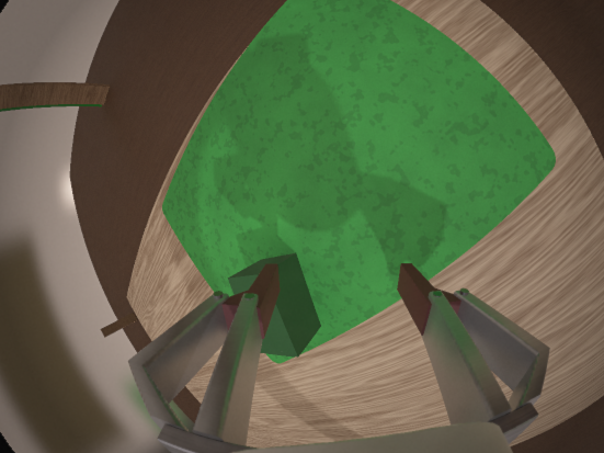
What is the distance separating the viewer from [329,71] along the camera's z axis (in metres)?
0.135

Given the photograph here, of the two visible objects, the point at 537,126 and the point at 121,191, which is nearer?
the point at 537,126

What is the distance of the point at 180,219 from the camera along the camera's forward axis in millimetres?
243

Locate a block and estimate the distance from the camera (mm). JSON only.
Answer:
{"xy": [289, 307], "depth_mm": 156}

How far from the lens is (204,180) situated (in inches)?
8.27

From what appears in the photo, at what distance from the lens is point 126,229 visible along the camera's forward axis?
1786 mm

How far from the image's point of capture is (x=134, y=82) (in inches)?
53.38

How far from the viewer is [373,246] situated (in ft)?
0.491

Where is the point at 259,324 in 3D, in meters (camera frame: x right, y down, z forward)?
(-0.019, 0.043, 0.098)

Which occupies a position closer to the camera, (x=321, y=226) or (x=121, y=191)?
(x=321, y=226)

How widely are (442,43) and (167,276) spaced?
0.385 meters

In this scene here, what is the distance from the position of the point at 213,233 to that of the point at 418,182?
18.3 cm

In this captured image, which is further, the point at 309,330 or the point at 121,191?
the point at 121,191

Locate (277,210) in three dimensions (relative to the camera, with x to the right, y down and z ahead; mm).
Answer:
(-18, -12, 178)

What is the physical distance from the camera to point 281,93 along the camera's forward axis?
15.5 cm

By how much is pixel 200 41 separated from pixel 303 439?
162.2 cm

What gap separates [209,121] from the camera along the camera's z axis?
0.632ft

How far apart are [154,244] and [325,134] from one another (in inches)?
11.06
